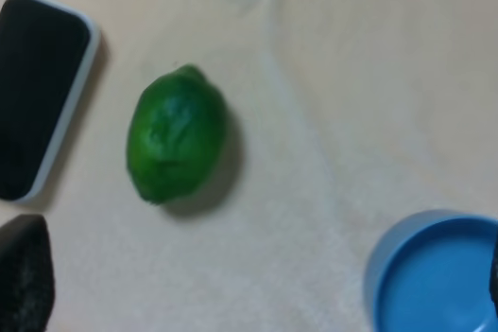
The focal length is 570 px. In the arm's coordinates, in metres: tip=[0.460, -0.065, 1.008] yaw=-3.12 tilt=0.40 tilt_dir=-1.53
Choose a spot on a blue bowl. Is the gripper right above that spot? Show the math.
Blue bowl: at (427, 271)
Where the gripper would land: (246, 152)
Gap right in the picture ≈ 0.126 m
Gap up in the picture ≈ -0.082 m
Picture right, in the arm's axes = (cos(yaw), sin(yaw)) = (cos(-3.12), sin(-3.12)) = (-1.000, -0.022)
Picture up, in the arm's axes = (-sin(yaw), cos(yaw)) = (0.022, -1.000)
Move = gap right × picture right + gap up × picture up = 0.126 × (-1.000, -0.022) + (-0.082) × (0.022, -1.000) = (-0.128, 0.079) m
Target = tip + move = (0.460, -0.065) + (-0.128, 0.079) = (0.332, 0.014) m
Distance to move = √((-0.128)² + 0.079²) = 0.150 m
Lined up (within 0.02 m)? 0.150 ≥ 0.02, so no
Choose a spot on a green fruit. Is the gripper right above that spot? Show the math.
Green fruit: at (178, 131)
Where the gripper would land: (246, 152)
Gap right in the picture ≈ -0.042 m
Gap up in the picture ≈ 0.017 m
Picture right, in the arm's axes = (cos(yaw), sin(yaw)) = (cos(-3.12), sin(-3.12)) = (-1.000, -0.022)
Picture up, in the arm's axes = (-sin(yaw), cos(yaw)) = (0.022, -1.000)
Move = gap right × picture right + gap up × picture up = -0.042 × (-1.000, -0.022) + 0.017 × (0.022, -1.000) = (0.042, -0.016) m
Target = tip + move = (0.460, -0.065) + (0.042, -0.016) = (0.502, -0.081) m
Distance to move = √(0.042² + (-0.016)²) = 0.045 m
Lined up (within 0.02 m)? 0.045 ≥ 0.02, so no
